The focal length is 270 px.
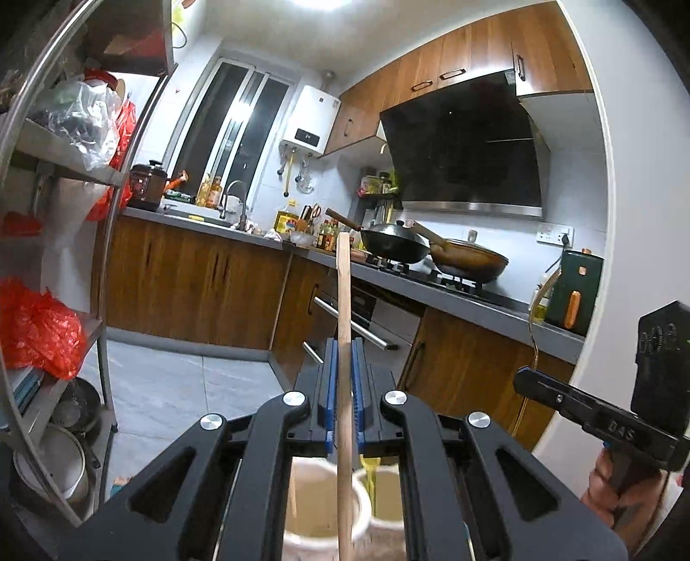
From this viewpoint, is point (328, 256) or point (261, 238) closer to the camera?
point (328, 256)

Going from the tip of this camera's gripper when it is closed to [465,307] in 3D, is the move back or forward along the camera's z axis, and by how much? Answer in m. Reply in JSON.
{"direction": "forward", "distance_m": 0.413}

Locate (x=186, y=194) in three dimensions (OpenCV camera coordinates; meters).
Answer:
(-1.175, -0.669, 1.693)

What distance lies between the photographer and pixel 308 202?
6.775 ft

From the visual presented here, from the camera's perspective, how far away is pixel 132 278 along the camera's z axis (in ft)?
3.720

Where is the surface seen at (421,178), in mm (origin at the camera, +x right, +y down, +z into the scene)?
(439, -578, 1340)

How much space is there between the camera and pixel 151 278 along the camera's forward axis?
3.919 ft

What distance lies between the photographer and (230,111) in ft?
5.702

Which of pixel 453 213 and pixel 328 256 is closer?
pixel 328 256

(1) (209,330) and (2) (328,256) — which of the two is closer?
(2) (328,256)

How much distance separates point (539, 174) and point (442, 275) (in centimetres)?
59.9

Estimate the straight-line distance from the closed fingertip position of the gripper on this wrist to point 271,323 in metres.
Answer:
1.566

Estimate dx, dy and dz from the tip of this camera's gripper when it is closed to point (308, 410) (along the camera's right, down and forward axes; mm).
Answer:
(-10, 6, -53)

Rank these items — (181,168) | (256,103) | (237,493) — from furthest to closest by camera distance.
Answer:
(256,103)
(181,168)
(237,493)

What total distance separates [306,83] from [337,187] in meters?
1.049

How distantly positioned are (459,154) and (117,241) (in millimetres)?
1816

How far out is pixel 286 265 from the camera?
158.1cm

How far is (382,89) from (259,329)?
1745mm

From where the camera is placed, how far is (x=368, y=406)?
7.9 cm

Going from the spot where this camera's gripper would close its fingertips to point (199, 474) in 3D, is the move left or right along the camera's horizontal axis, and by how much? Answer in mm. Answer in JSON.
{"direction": "left", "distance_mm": 34}

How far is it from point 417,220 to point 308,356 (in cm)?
100.1

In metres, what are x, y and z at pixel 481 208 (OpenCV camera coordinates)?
(0.664, -0.352, 1.101)

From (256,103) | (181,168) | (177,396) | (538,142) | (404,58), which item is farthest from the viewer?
(256,103)

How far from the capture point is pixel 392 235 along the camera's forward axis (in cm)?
115.4

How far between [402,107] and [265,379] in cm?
173.0

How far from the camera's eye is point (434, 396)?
59.1 cm

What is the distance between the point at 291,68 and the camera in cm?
174.7
